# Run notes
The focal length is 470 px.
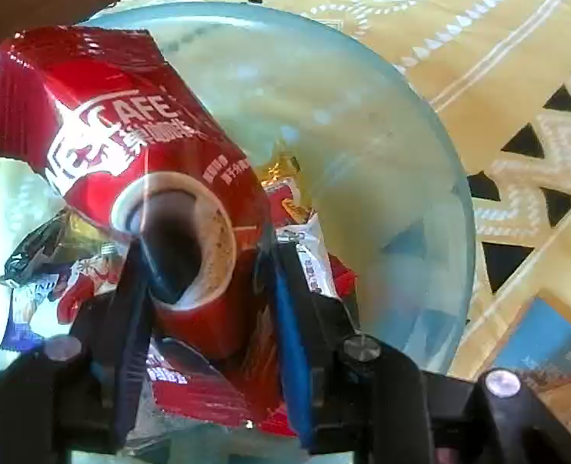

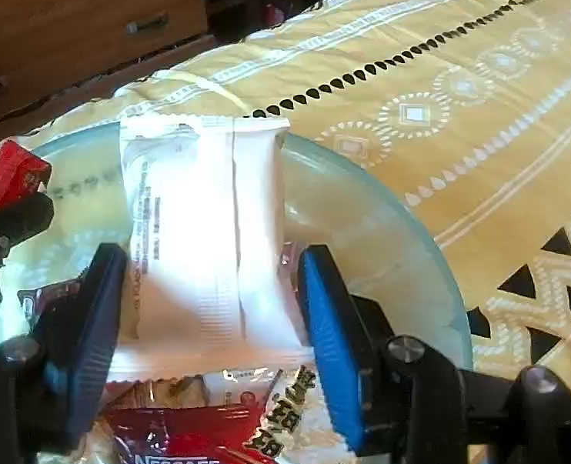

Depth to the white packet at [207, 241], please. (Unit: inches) 4.7 in.
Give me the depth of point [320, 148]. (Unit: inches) 13.3 in.
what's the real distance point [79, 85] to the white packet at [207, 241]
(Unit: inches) 44.6 in.
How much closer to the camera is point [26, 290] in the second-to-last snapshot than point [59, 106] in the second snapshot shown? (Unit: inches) 30.2 in.
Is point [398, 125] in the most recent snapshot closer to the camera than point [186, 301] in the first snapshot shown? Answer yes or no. No.
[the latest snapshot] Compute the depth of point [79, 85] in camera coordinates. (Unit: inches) 42.2 in.
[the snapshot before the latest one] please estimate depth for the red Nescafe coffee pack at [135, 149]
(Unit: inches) 4.2 in.
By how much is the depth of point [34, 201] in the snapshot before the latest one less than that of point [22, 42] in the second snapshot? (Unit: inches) 21.0 in.
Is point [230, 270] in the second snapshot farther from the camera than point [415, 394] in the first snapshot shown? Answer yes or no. Yes.
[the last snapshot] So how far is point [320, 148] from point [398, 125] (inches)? 8.4 in.
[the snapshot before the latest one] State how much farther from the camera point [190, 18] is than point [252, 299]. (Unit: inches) 7.5 in.
